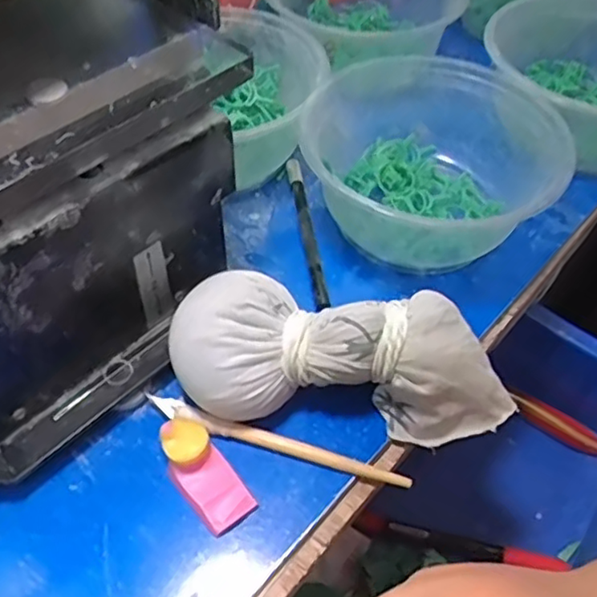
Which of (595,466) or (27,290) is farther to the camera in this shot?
(595,466)

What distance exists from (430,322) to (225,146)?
0.110 metres

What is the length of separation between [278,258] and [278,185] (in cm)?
5.9

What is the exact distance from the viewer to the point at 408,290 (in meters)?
0.334

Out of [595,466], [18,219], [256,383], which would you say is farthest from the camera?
[595,466]

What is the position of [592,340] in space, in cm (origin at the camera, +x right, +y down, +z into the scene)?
(18.1, 2.6, 39.0)

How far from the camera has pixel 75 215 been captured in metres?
0.216

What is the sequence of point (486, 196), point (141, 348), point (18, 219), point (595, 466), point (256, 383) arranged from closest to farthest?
1. point (18, 219)
2. point (256, 383)
3. point (141, 348)
4. point (486, 196)
5. point (595, 466)

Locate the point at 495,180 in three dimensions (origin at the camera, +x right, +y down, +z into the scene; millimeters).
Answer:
(114, -68, 365)

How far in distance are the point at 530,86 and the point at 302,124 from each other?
0.421 ft

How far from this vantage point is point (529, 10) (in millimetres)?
418

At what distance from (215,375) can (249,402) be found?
0.061 ft

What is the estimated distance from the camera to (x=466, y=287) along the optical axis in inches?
13.27

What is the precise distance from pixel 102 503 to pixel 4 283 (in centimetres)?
10.4

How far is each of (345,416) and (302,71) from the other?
21.3cm

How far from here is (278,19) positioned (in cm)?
39.1

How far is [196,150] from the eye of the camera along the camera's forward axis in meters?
0.245

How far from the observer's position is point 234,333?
0.847ft

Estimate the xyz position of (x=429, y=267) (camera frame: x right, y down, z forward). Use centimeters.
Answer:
(6.9, -1.6, 33.2)

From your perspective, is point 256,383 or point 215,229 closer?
point 256,383

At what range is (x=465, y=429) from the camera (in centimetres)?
28.5

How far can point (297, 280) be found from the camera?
33.6cm

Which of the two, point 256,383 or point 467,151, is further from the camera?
point 467,151
